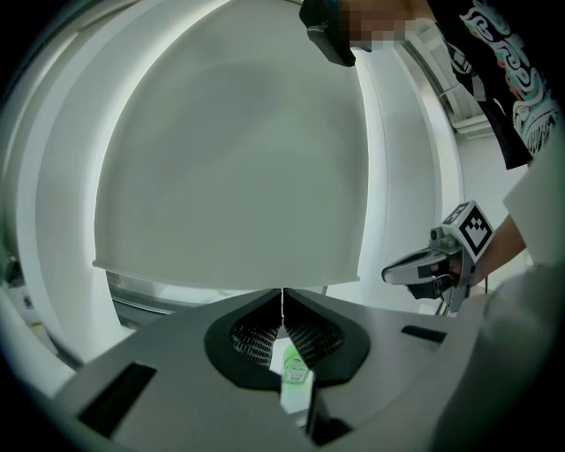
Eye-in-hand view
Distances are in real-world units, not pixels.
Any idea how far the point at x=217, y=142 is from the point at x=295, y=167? 0.189 m
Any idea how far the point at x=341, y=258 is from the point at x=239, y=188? 0.348 m
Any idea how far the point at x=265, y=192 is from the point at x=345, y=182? 0.242 m
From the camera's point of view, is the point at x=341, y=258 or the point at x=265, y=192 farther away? The point at x=341, y=258
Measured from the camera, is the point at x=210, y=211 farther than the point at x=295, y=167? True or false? False
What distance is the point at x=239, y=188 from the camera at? 0.276 m
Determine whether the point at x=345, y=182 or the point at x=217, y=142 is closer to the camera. The point at x=217, y=142
